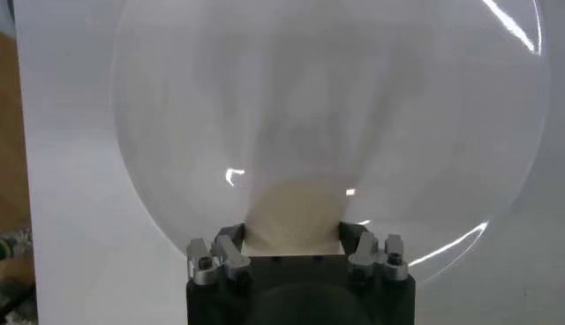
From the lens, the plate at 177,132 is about 23 cm away.
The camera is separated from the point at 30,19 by 23 cm.
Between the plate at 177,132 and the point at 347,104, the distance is 14 cm.
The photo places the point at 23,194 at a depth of 105 cm.
